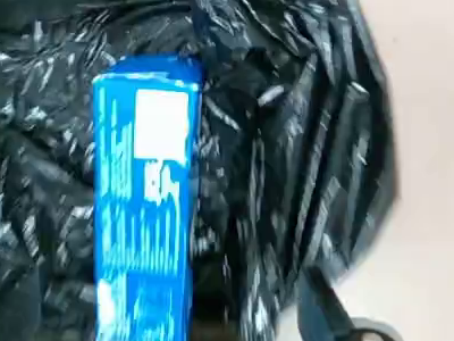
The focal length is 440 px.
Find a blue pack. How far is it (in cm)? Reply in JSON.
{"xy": [150, 205], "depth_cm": 24.2}
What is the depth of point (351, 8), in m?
0.232
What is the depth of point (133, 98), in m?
0.225
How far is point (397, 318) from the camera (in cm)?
31.0
